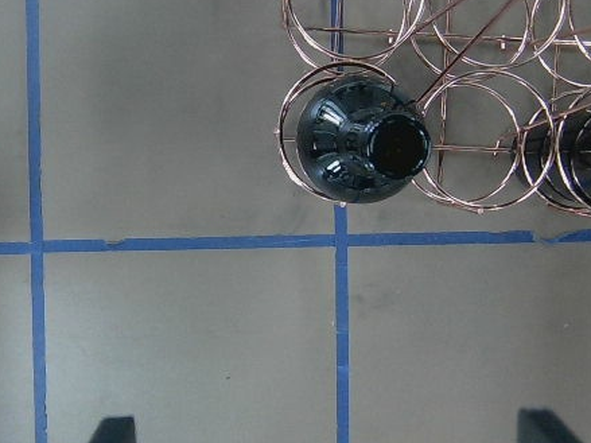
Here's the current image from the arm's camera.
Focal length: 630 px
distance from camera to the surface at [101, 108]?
0.488 m.
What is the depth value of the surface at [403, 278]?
0.504 m.
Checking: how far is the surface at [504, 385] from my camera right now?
0.512 m.
